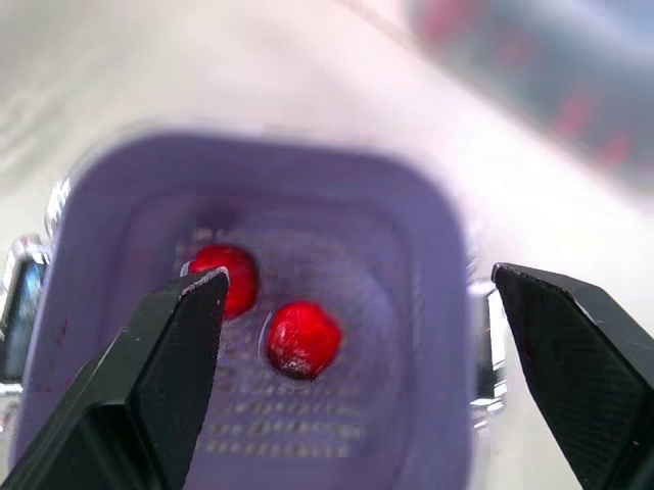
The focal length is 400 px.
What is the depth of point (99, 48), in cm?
21.9
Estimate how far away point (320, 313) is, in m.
0.182
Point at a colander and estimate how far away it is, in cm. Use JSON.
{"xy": [343, 229], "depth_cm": 18.4}
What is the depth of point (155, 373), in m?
0.061
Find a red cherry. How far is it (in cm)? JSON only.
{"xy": [305, 336], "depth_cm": 17.3}
